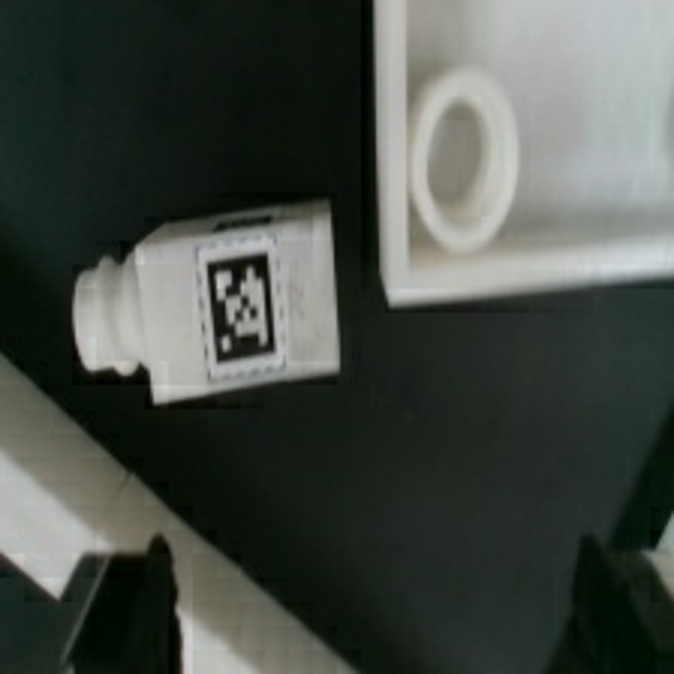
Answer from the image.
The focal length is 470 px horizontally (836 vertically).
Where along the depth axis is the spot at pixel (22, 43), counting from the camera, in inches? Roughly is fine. 7
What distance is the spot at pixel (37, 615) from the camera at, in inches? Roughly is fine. 8
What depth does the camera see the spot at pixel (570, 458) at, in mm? 198
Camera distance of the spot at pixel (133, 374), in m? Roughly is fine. 0.19
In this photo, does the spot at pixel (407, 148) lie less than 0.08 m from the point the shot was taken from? no
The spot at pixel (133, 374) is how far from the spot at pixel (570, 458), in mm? 178
